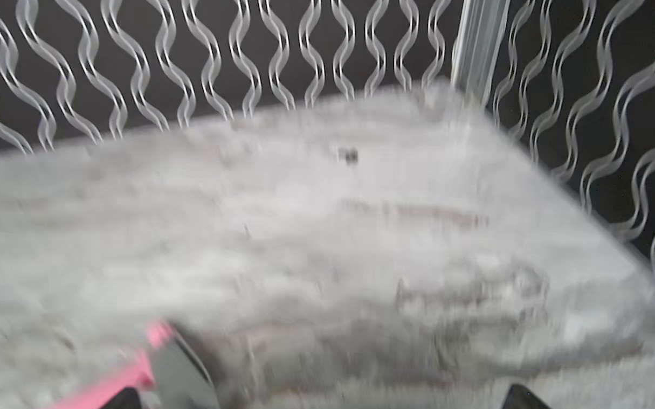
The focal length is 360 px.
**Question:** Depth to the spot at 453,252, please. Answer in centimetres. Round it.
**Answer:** The spot at 453,252 sits about 28 centimetres away.

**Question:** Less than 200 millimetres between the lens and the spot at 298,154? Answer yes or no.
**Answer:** no

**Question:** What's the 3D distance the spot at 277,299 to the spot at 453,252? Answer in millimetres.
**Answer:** About 136 millimetres.

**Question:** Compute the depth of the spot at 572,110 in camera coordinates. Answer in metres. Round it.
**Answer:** The spot at 572,110 sits about 0.33 metres away.

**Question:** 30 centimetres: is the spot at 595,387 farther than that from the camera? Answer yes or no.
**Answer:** no

